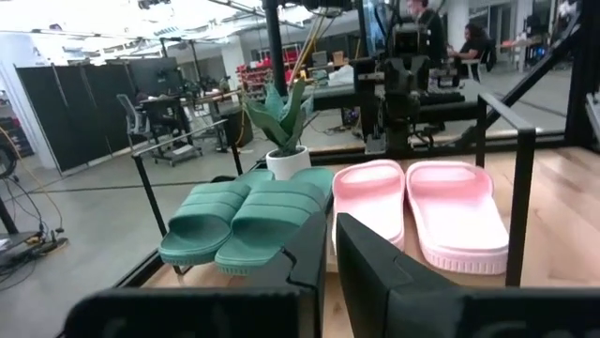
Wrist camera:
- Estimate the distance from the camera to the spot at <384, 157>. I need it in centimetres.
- Around 78.4 centimeters
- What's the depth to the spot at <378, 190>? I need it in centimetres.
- Around 43.7 centimeters
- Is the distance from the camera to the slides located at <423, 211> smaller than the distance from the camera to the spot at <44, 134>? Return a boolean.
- True
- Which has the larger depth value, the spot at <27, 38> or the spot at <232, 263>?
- The spot at <27, 38>
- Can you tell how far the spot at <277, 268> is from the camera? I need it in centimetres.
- Around 6.5 centimeters
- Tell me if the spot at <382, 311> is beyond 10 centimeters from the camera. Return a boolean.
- False
